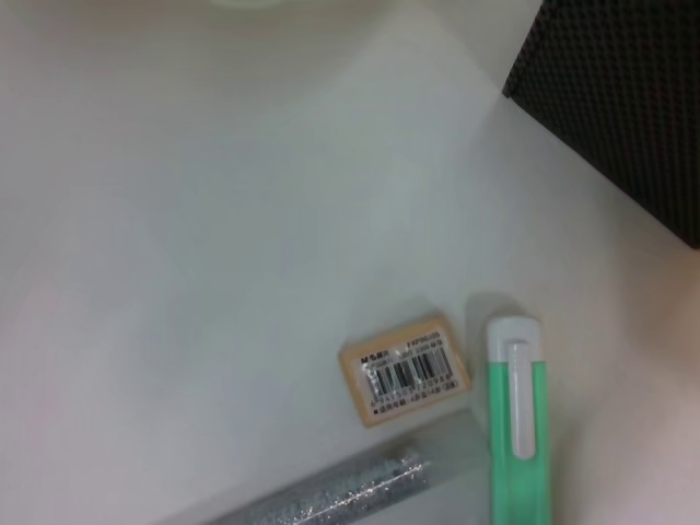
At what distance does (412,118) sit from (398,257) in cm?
4.1

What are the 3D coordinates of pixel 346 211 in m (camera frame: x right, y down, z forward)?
(-0.003, -0.015, 0.194)

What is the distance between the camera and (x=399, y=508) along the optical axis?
0.187 m

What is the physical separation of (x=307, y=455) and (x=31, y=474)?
0.082 meters

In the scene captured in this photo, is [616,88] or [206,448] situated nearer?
[616,88]

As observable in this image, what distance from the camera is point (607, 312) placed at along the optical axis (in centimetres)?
18.7

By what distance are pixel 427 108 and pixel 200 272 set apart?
8.2cm

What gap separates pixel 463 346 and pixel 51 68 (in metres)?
0.149

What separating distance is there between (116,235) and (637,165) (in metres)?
0.146

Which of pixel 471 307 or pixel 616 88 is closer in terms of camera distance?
pixel 616 88

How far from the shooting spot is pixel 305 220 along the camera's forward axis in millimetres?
195

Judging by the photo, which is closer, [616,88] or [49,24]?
[616,88]

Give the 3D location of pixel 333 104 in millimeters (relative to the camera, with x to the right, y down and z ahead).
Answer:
(-7, -47, 197)

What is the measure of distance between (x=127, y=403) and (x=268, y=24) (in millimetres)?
120

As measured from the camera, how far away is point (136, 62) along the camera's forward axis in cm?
20.2

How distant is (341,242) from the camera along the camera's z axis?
19.4 centimetres

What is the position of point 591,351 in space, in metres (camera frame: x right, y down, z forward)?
(0.065, 0.024, 0.186)

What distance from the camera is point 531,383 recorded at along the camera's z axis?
17.6cm

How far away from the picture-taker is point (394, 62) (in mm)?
196

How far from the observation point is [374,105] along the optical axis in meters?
0.196

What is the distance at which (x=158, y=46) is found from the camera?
0.661 feet
